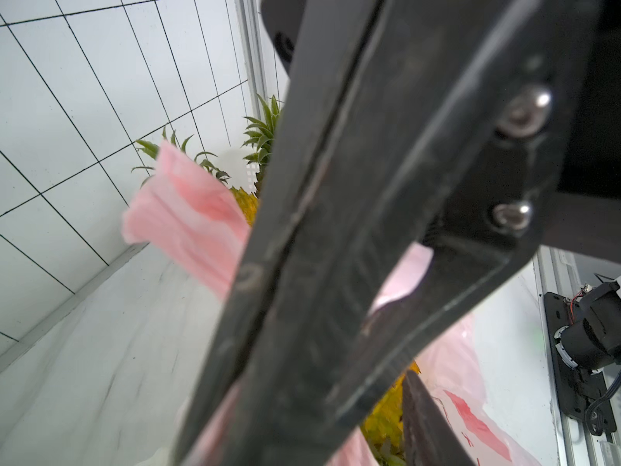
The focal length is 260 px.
- quick check: the surface at <96, 433> or the surface at <110, 118> closer to cam?
- In this photo, of the surface at <96, 433> and the surface at <110, 118>, the one closer to the camera is the surface at <96, 433>.
- How far away does the surface at <129, 404> sit from the point where this was shot?
- The camera's distance to the surface at <129, 404> comes out to 13.8 inches.
- Let me know the depth of the surface at <95, 228>.
- The camera is separated from the surface at <95, 228> by 18.9 inches.
- Where along the depth axis is the surface at <93, 24>, counting from the camera?
- In this image, the depth of the surface at <93, 24> is roughly 15.2 inches.
